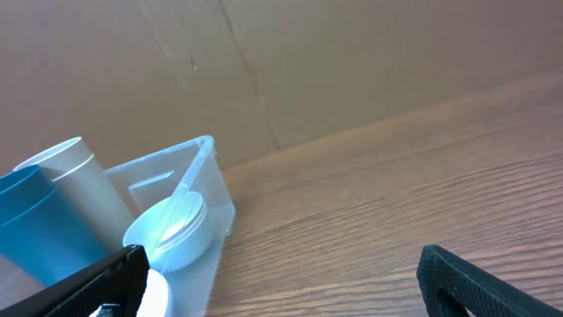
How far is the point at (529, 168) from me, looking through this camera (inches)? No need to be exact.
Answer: From where the picture was taken, the point at (529, 168) is about 13 inches away.
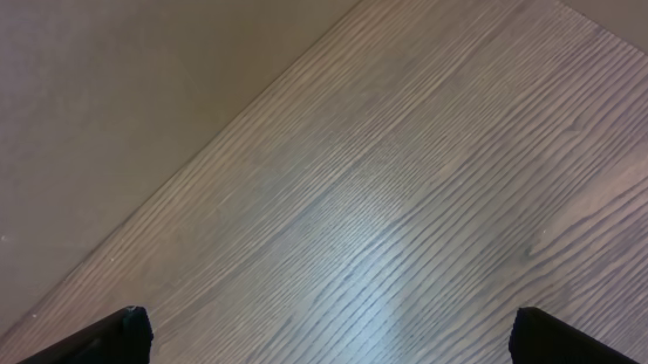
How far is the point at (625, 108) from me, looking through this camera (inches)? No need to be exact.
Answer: From where the picture was taken, the point at (625, 108) is about 16 inches away.
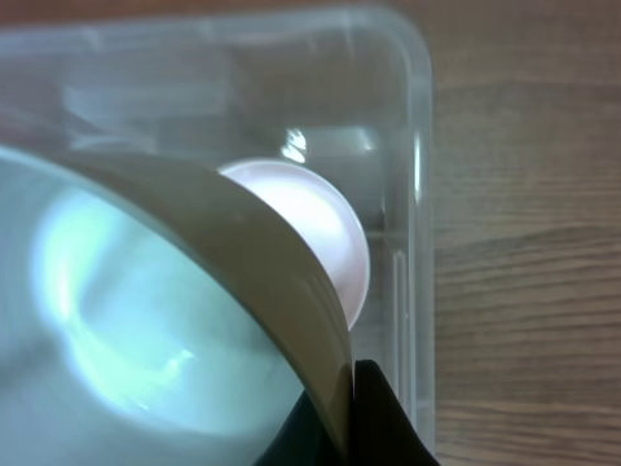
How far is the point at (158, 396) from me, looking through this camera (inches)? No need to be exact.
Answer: From where the picture was taken, the point at (158, 396) is about 5 inches away.
